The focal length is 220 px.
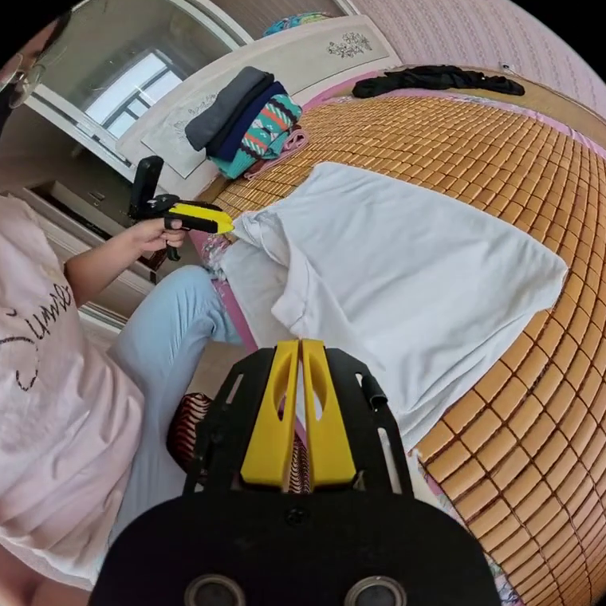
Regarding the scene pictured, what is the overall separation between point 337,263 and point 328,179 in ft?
0.789

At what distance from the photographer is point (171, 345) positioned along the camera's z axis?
449mm

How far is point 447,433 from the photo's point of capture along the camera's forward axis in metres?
0.167

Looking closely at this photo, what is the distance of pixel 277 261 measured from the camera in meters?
0.387

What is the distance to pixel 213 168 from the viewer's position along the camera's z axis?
1137 millimetres

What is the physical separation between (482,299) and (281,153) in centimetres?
77.9

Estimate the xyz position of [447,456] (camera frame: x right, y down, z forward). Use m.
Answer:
(0.142, 0.139, 0.155)

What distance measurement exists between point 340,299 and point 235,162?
66.7 cm

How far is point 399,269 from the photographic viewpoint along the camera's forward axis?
270 millimetres

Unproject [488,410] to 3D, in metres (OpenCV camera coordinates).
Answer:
(0.182, 0.094, 0.157)

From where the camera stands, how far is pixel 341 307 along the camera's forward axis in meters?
0.282

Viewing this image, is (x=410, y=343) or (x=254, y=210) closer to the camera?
(x=410, y=343)

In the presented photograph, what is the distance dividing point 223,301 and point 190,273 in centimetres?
15.8

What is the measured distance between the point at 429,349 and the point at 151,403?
1.513 feet

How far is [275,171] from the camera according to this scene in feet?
2.243

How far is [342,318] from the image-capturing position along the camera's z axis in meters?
0.267

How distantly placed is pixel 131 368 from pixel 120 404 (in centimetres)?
15.2

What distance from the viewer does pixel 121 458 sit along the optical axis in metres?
0.193

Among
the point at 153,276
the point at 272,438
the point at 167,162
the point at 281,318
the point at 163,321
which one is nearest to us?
the point at 272,438

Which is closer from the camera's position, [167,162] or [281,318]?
[281,318]

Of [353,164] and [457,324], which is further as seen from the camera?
[353,164]

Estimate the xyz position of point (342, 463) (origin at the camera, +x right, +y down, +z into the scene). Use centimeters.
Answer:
(1.2, 4.6, 5.4)

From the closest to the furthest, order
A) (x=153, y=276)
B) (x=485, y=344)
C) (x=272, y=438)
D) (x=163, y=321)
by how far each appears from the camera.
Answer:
(x=272, y=438)
(x=485, y=344)
(x=163, y=321)
(x=153, y=276)
